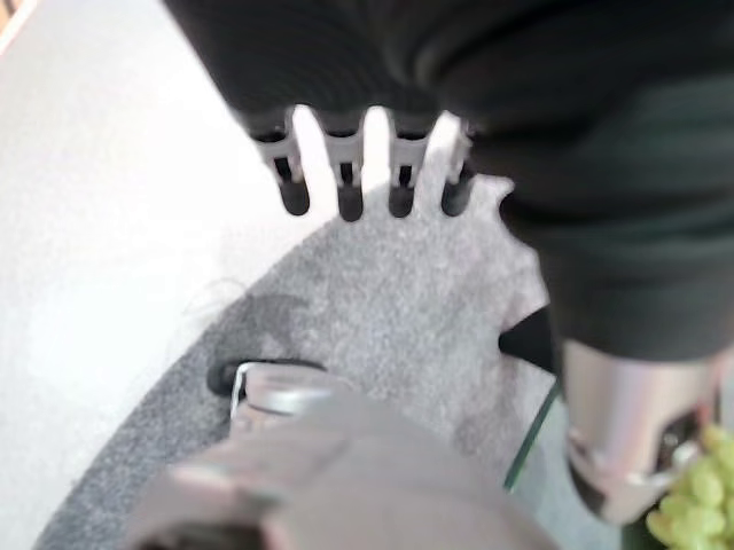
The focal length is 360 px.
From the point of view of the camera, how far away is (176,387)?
0.602m

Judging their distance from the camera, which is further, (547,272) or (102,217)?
(102,217)

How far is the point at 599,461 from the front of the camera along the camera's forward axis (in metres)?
0.104

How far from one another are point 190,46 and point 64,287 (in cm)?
71.2

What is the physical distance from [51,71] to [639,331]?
95.5 centimetres

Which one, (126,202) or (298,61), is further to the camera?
(126,202)

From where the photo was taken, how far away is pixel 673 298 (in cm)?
6.1

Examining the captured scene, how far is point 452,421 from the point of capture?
698mm

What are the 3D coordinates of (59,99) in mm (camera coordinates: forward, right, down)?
(639, -565, -358)

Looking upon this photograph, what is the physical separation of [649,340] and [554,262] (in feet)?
0.083

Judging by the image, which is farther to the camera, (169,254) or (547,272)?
(169,254)

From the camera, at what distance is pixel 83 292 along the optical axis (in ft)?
1.967

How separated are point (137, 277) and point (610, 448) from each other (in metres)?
0.709

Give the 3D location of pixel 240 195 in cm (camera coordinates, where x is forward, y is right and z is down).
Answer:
(68.4, -25.4, -19.5)

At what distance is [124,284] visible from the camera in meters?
0.615

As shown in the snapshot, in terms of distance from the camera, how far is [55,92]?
64.0 centimetres

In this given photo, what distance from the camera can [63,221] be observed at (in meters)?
0.610

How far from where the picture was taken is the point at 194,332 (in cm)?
62.3

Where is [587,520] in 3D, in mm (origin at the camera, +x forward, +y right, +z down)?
(312, 187, 195)

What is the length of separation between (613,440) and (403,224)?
0.680 metres

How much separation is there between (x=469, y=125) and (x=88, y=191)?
77.7cm
